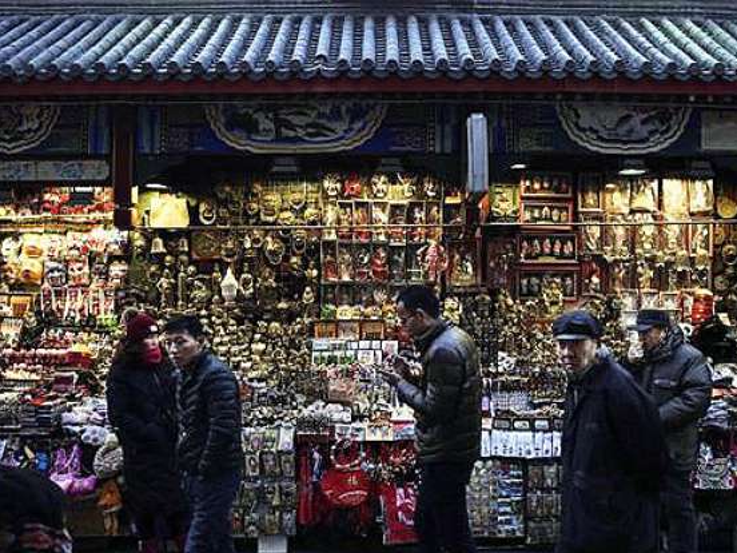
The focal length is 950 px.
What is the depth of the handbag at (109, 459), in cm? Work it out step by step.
Edge pixels: (108, 434), (108, 478)
True size ≈ 33.0 cm
Apparent size = 478 - 434 = 44 px
Distance = focal length × true size / apparent size = 950 × 33.0 / 44 = 712.5 cm
